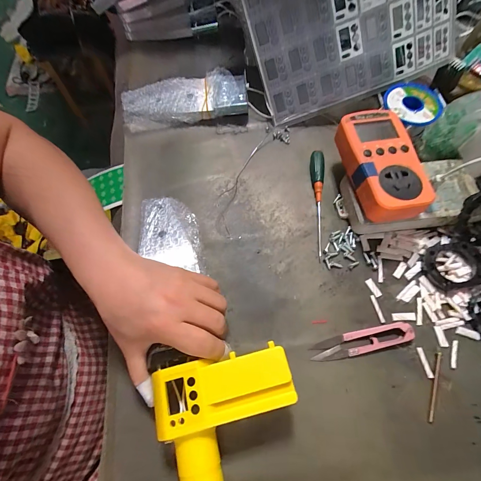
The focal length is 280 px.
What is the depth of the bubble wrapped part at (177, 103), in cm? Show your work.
Opposite edges: (123, 112), (246, 88)
Real size across the line of sight ~ 17.8 cm
Size in the image = sqrt((246 - 123)**2 + (112 - 88)**2) = 125 px
Depth = focal length * real size / size in the image = 280 * 17.8 / 125 = 39.9 cm
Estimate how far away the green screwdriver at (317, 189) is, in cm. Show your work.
Opposite edges: (319, 150), (319, 260)
Real size across the line of sight ~ 13.3 cm
Size in the image = 260 - 150 = 110 px
Depth = focal length * real size / size in the image = 280 * 13.3 / 110 = 33.9 cm
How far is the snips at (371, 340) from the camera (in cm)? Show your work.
Opposite edges: (311, 357), (415, 335)
Real size across the line of sight ~ 10.5 cm
Size in the image = sqrt((415 - 311)**2 + (357 - 335)**2) = 106 px
Depth = focal length * real size / size in the image = 280 * 10.5 / 106 = 27.7 cm
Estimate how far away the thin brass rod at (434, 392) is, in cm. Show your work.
Opposite edges: (439, 351), (430, 424)
Real size across the line of sight ~ 6.9 cm
Size in the image = sqrt((439 - 430)**2 + (424 - 351)**2) = 74 px
Depth = focal length * real size / size in the image = 280 * 6.9 / 74 = 26.1 cm
